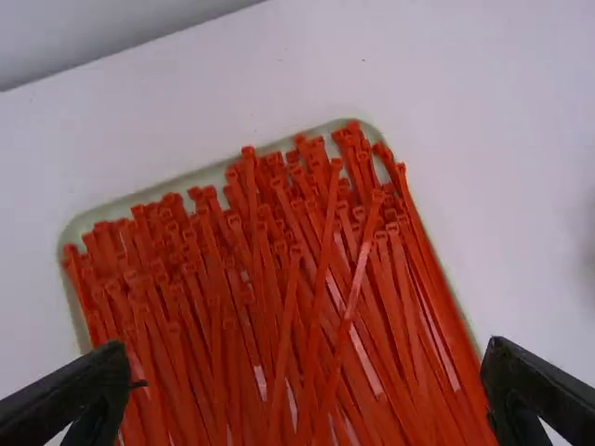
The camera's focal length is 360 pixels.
range to the spot at pixel 85,78 (centimeters): 30.8
distance from the spot at pixel 566,281 to the spot at pixel 435,251 (centimeters): 10.6
the spot at pixel 178,330 camera depth (centimeters): 24.7
spatial distance the spot at pixel 85,78 to the spot at pixel 178,330 (centimeters): 23.1
the spot at pixel 576,129 / the spot at pixel 84,334 distance (centimeters): 41.5
